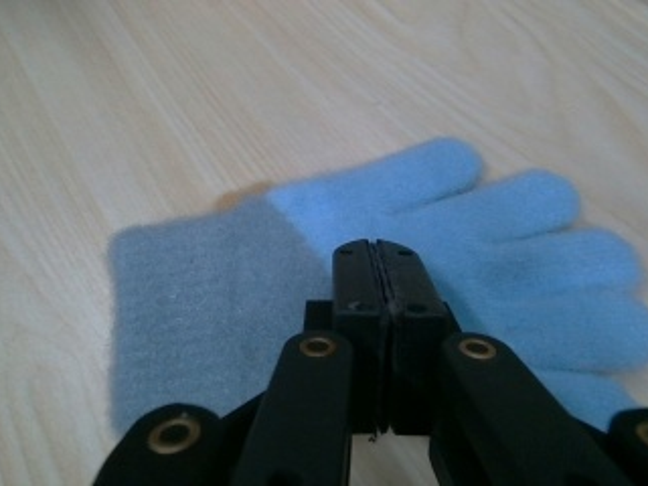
Input: Point to a light blue glove, then give the depth in mm. Return JSON.
Output: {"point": [509, 252], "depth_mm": 99}
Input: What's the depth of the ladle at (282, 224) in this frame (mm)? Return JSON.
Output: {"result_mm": null}
Input: What is the depth value of the point at (231, 100) (mm)? Return JSON.
Output: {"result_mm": 153}
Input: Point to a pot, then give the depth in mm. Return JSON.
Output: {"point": null, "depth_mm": null}
